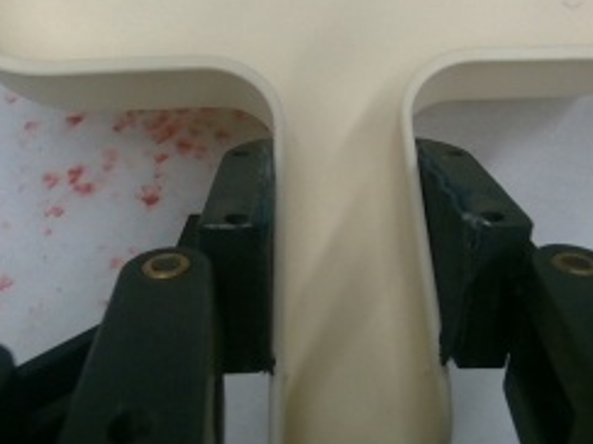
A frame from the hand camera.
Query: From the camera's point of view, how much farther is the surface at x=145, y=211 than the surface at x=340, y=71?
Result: 2.7 cm farther.
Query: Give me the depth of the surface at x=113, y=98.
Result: That's 11.0 cm.
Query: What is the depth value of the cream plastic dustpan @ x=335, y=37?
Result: About 11.7 cm.
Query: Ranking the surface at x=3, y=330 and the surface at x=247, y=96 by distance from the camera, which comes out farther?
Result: The surface at x=3, y=330, by depth.
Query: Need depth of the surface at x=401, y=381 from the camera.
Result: I'd say 9.3 cm.
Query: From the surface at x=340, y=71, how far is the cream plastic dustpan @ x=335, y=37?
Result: That's roughly 0.9 cm.
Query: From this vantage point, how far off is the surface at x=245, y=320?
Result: Somewhere near 7.9 cm.
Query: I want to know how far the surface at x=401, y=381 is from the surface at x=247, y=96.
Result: Around 6.3 cm.
